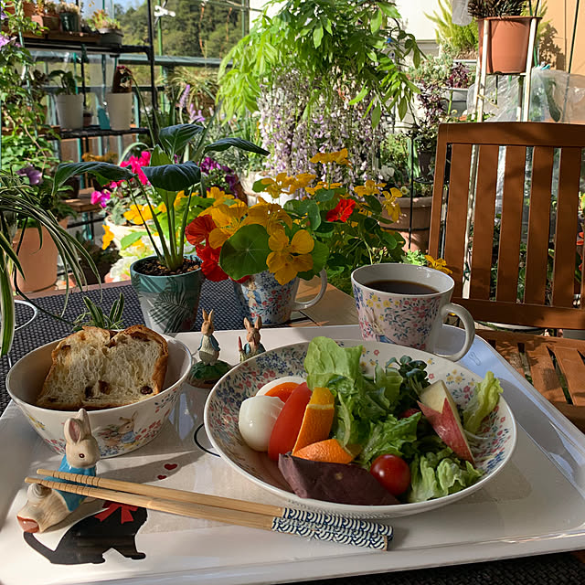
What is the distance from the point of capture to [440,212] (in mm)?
1324

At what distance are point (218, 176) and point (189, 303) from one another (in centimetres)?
182

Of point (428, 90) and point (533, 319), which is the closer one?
point (533, 319)

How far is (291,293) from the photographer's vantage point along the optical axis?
89 centimetres

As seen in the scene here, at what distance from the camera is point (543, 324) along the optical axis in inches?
49.4

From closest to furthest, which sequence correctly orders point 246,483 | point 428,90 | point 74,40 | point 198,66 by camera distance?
point 246,483
point 74,40
point 428,90
point 198,66

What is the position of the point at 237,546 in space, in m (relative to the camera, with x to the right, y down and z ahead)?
(-0.04, 0.20, 0.43)

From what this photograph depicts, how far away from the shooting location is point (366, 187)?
3.39 feet

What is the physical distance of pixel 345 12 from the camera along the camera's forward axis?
2.32m

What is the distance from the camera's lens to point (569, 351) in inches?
47.6

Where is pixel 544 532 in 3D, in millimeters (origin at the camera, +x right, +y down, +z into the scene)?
(205, 195, 446)

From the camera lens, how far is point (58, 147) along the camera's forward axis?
11.3 feet

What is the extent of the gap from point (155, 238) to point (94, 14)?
8.06 ft

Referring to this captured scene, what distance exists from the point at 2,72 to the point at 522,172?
241 centimetres

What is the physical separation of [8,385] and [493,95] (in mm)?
3584

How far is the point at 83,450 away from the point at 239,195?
327 centimetres

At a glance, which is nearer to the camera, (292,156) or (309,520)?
(309,520)

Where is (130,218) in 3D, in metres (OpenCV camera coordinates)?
(-0.28, -0.13, 0.96)

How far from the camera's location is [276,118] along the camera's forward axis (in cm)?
272

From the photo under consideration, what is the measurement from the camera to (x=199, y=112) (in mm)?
3574

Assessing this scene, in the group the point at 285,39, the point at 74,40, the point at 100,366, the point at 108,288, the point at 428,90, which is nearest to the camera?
the point at 100,366

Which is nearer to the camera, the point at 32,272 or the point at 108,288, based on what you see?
the point at 108,288

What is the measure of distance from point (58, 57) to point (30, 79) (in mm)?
736
